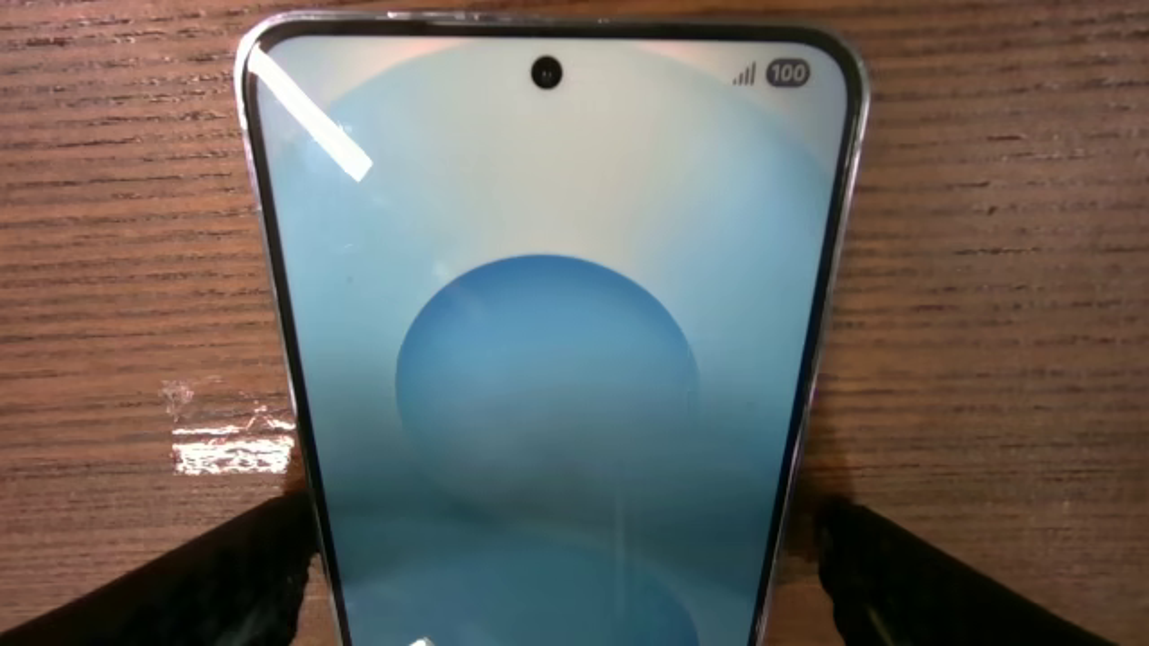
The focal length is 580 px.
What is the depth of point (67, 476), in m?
0.093
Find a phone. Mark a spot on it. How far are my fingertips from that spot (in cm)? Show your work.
Where the fingertips would meet: at (570, 531), depth ≈ 9.5 cm
Phone: at (552, 187), depth ≈ 6.9 cm
Ahead = object depth - fingertip depth = 6.9 - 9.5 = -2.6 cm
Right of the fingertips ≈ -0.2 cm
Down from the fingertips ≈ -5.0 cm
Total distance = sqrt(ahead^2 + right^2 + down^2) = sqrt((-2.6)^2 + (-0.2)^2 + (-5.0)^2) = 5.6 cm
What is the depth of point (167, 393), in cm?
8.8
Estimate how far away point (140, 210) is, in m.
0.078
